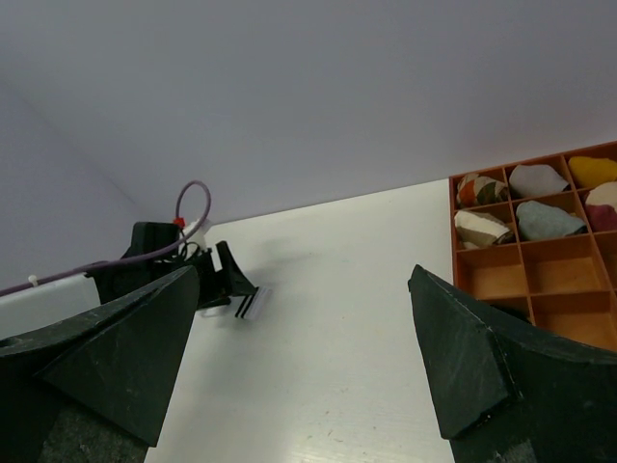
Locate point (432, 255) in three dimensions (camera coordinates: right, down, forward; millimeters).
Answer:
(192, 42, 626)

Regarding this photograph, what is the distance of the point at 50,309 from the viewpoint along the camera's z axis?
0.463m

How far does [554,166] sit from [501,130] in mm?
99

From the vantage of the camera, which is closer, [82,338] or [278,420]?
[82,338]

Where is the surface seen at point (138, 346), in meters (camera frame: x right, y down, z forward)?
(-0.047, 0.031, 0.100)

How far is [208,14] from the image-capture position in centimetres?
59.3

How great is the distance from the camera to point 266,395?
0.590 metres

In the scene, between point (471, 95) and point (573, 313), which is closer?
point (573, 313)

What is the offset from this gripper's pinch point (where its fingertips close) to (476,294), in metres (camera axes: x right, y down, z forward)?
(0.235, 0.075, 0.392)

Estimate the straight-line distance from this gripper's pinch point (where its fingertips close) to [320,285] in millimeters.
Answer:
553

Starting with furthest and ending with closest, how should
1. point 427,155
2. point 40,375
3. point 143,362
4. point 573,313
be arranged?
1. point 427,155
2. point 573,313
3. point 143,362
4. point 40,375

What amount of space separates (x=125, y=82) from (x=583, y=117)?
806 millimetres

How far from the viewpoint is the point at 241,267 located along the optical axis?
0.838 meters

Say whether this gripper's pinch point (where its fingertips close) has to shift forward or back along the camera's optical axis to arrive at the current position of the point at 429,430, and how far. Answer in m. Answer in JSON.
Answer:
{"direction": "forward", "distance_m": 0.305}

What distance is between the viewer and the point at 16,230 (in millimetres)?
795

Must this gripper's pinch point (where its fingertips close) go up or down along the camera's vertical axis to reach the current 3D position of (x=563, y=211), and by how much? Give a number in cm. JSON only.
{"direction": "up", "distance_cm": 4.3}

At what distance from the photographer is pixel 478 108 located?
60.6 cm

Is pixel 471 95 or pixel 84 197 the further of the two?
pixel 84 197

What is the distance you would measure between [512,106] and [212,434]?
69.6cm

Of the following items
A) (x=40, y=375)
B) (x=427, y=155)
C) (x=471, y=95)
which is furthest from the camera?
(x=427, y=155)

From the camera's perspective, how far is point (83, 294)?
1.604 feet

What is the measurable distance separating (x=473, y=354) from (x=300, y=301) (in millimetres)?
617

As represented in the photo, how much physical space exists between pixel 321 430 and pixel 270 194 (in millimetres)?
522

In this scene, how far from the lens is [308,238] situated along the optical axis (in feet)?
2.630

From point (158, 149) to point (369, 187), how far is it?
48.2cm

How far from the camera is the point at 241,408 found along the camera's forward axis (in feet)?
1.957

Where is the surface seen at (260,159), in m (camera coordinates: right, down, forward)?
(-0.118, -0.148, 0.802)
